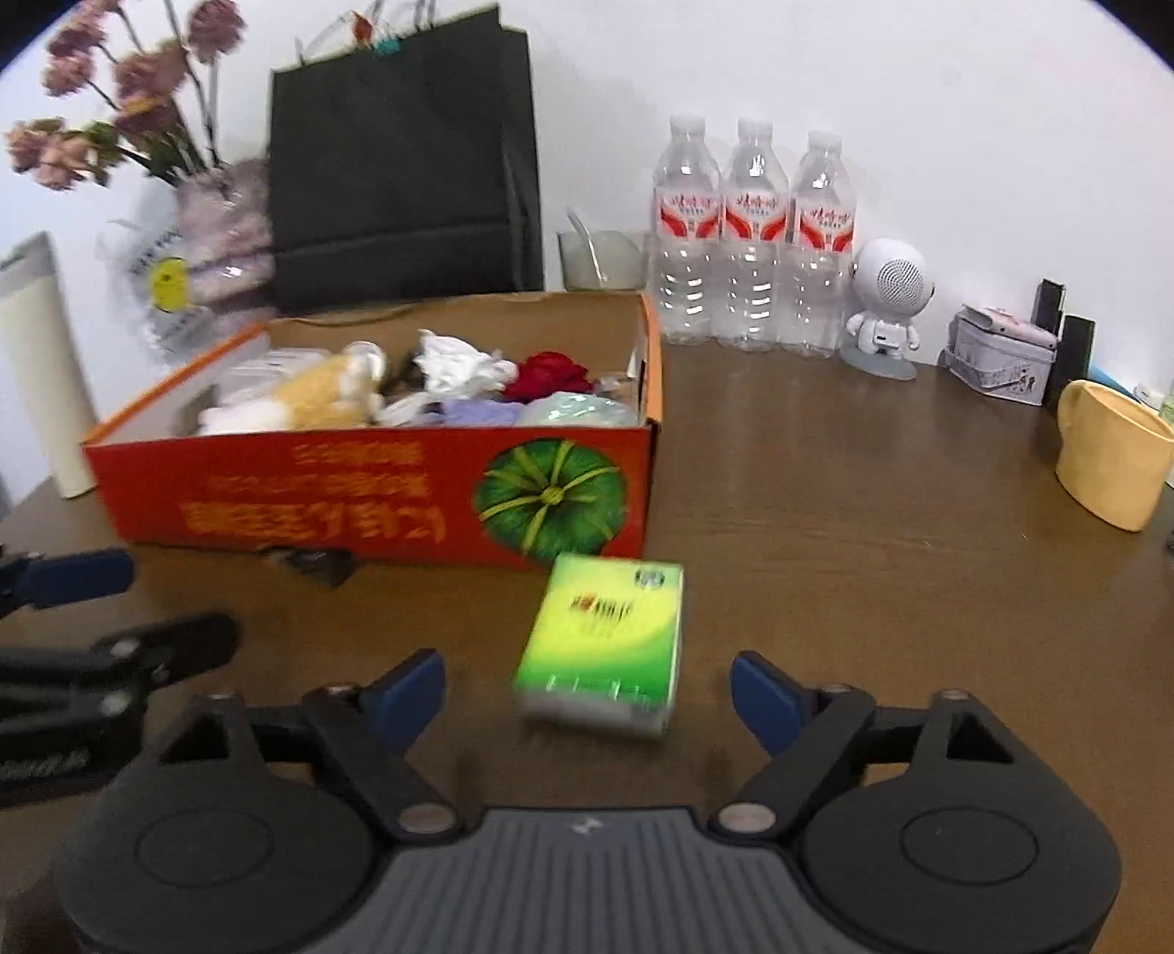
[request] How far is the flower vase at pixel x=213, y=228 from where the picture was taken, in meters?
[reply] 0.390 m
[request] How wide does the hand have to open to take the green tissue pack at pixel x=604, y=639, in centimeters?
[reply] 4.9 cm
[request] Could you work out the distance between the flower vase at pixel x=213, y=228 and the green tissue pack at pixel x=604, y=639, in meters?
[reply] 0.555 m
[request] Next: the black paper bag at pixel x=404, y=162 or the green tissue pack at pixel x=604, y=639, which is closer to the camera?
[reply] The green tissue pack
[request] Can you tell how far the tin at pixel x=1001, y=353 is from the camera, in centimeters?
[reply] 40.3 cm
